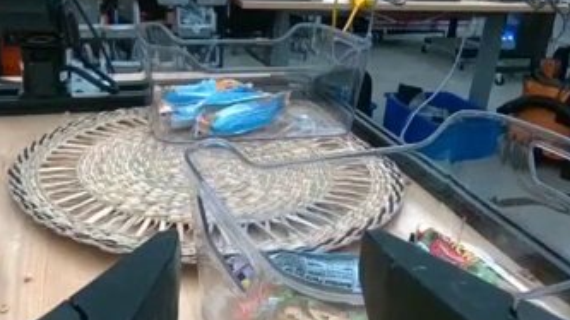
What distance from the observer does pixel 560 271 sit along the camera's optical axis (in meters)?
0.41

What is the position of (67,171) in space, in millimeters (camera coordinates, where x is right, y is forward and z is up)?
(-210, 514, -12)

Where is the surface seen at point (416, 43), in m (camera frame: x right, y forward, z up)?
(1.126, 4.987, 1.015)

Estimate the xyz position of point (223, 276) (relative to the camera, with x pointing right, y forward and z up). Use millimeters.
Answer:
(-36, 314, -66)

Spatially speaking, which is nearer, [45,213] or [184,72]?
[45,213]

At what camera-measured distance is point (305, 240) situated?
1.407 feet

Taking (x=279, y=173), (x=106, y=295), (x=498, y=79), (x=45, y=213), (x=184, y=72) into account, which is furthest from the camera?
(x=498, y=79)

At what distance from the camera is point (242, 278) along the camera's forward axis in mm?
279

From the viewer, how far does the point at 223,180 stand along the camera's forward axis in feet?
1.72

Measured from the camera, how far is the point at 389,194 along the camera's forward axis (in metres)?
0.52

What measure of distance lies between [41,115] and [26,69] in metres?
0.06

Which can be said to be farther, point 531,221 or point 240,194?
point 240,194

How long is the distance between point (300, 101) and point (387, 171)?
206 millimetres

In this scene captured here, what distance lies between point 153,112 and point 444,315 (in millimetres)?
588

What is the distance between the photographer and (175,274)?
9.3cm

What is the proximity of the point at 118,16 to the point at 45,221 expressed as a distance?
2077 mm

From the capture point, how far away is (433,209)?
0.52 m

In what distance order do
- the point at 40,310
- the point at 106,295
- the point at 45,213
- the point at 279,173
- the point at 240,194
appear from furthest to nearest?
the point at 279,173
the point at 240,194
the point at 45,213
the point at 40,310
the point at 106,295

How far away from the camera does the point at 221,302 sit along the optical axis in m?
0.34

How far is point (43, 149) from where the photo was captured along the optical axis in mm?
554

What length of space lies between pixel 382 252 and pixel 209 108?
0.54 m

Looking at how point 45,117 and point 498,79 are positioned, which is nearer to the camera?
point 45,117

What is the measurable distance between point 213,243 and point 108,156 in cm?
29.1
